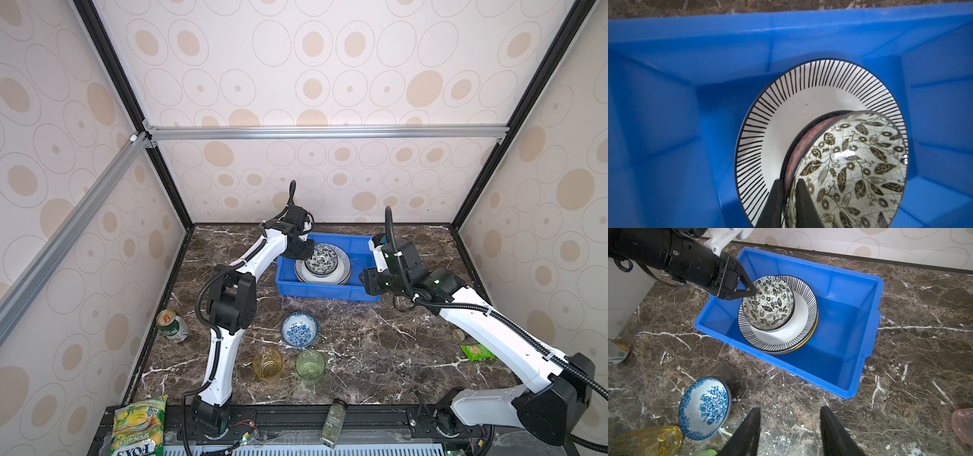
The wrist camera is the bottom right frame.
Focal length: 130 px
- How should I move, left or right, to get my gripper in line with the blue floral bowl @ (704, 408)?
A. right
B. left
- B.
